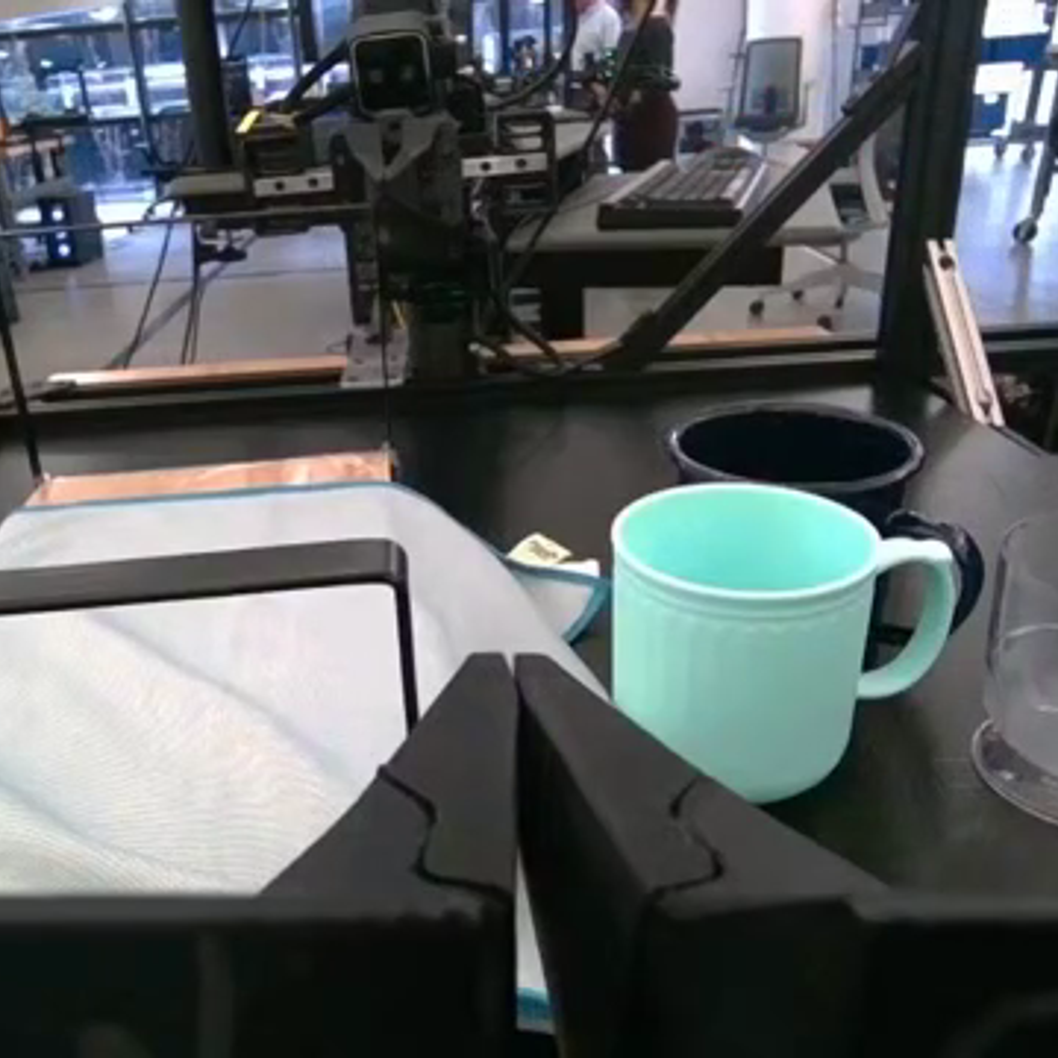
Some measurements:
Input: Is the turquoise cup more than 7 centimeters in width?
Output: Yes.
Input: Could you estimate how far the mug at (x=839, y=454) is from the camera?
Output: 41.6 centimeters.
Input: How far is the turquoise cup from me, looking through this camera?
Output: 34.6 centimeters.
